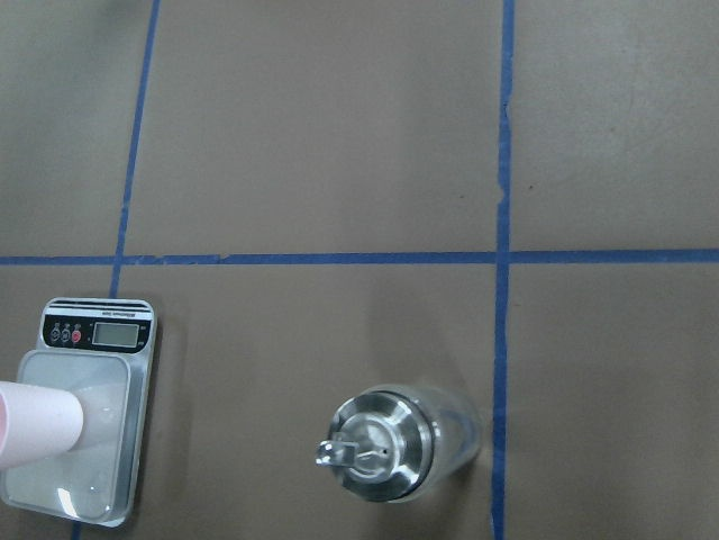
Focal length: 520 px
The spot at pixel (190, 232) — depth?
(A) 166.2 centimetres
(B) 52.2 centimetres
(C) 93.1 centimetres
(B)
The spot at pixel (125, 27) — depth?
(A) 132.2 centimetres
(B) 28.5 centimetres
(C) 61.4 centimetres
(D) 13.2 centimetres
(C)
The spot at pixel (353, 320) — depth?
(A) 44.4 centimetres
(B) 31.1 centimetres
(A)
